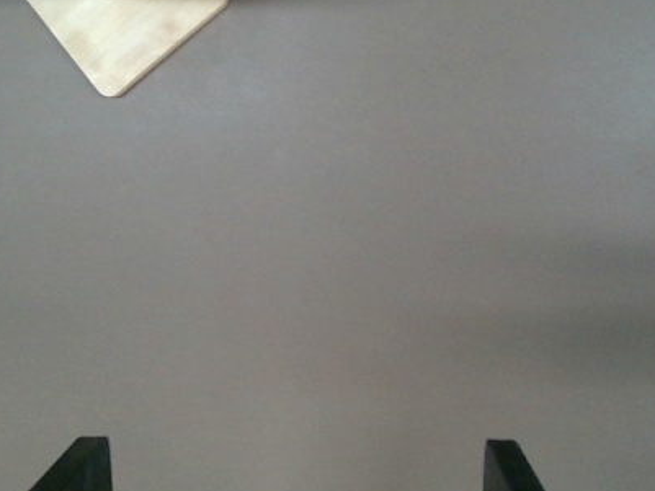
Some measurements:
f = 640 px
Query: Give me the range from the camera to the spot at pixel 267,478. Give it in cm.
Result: 67.8
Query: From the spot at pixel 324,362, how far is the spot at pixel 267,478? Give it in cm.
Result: 14.3
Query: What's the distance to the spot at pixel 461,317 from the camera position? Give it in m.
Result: 0.637
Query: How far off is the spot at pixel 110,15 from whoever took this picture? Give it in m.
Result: 0.613
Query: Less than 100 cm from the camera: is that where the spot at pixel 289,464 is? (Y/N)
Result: Y.
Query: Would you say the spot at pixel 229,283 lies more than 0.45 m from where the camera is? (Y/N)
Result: Y.
